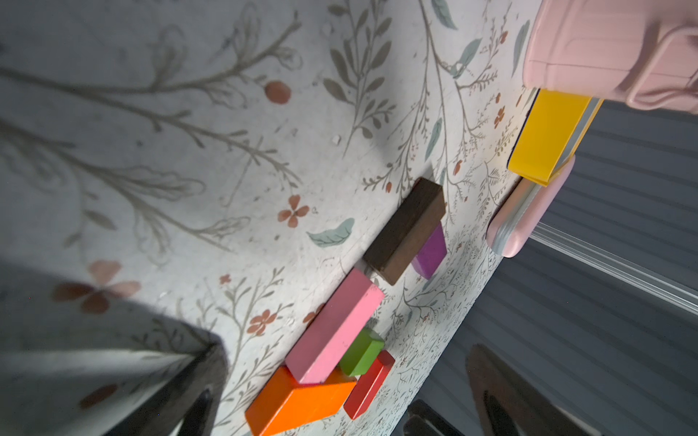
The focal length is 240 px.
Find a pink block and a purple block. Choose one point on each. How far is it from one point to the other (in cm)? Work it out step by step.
Pink block: pixel (318, 350), depth ≈ 12.7 cm
Purple block: pixel (430, 256), depth ≈ 18.4 cm
Gap across the image ≈ 8.5 cm
Depth gap = 18.4 - 12.7 = 5.7 cm
Distance = √(gap across the image² + depth gap²) = √(8.5² + 5.7²) = 10.2 cm
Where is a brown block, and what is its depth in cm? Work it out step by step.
Position in the image: (410, 226)
Edge pixels: (377, 272), (440, 185)
Size in the image = √((440 - 377)² + (272 - 185)²) = 107 px
Actual size ≈ 6.0 cm
Distance from the camera = focal length · actual size / size in the image = 240 · 6.0 / 107 = 13.5 cm
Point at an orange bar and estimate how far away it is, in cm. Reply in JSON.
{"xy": [289, 404], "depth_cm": 12.6}
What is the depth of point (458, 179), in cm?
19.8
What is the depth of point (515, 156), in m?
0.271
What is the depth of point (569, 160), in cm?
33.9
